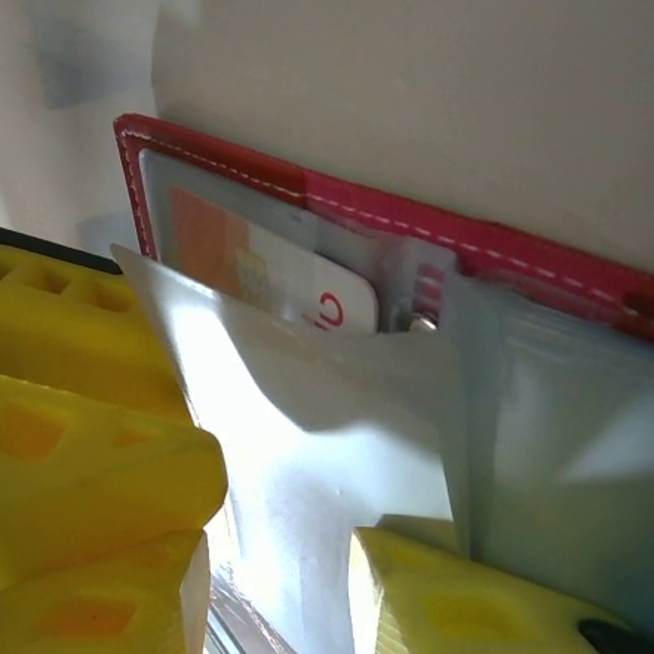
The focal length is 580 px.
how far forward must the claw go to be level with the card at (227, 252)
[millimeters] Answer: 28 mm
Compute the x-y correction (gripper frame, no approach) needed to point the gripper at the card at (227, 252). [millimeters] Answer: left by 9 mm, then up by 42 mm
